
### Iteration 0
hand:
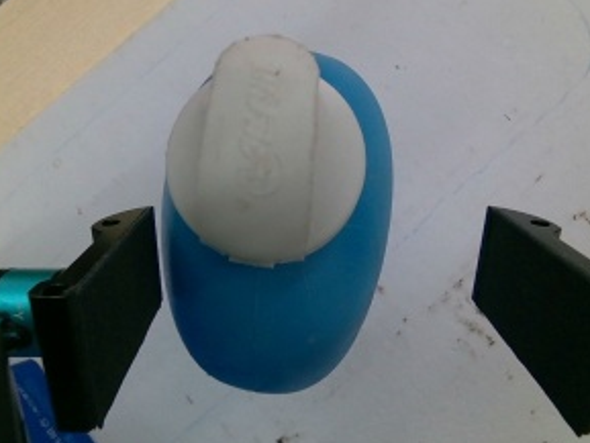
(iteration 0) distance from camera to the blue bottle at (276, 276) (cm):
8.4
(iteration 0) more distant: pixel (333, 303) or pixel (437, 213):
pixel (437, 213)

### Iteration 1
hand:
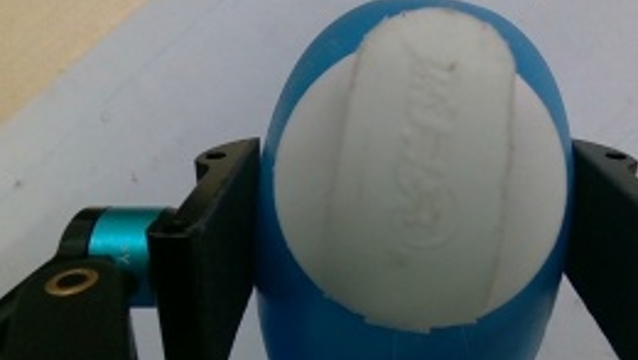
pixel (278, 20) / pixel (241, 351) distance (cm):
15.8

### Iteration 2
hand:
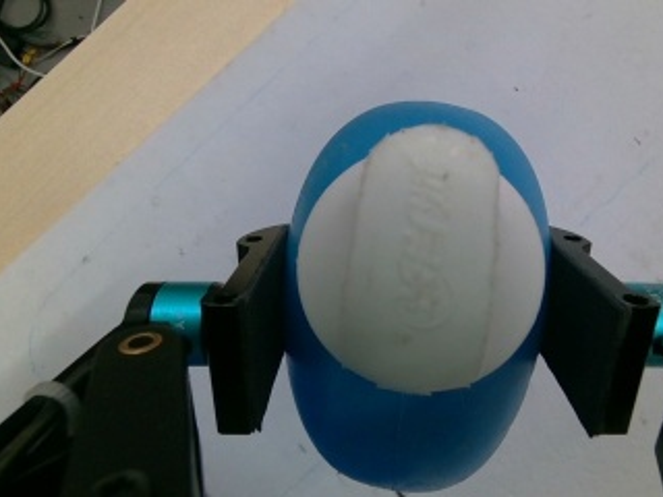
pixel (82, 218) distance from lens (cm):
27.8
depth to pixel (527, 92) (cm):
24.0
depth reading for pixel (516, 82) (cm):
24.2
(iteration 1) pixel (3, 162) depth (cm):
27.6

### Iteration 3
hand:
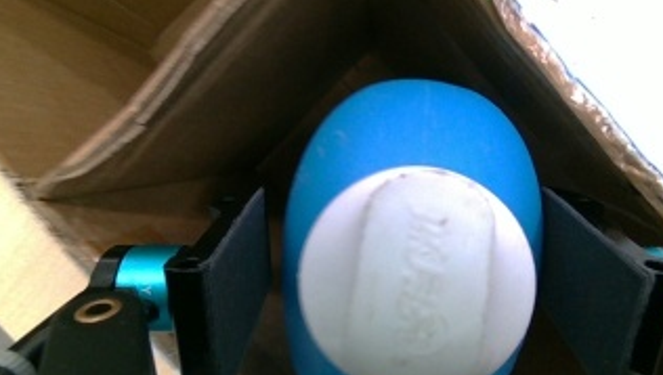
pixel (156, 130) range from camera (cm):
10.9
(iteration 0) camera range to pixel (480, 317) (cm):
25.3
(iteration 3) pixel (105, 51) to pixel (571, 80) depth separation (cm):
12.5
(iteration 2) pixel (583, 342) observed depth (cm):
8.2
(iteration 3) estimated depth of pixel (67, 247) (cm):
9.3
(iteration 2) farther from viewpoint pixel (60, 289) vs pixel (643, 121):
pixel (60, 289)
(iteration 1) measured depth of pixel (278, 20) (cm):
26.1
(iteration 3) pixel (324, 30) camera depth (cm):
14.7
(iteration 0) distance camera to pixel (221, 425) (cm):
24.9
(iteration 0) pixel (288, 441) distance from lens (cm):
24.8
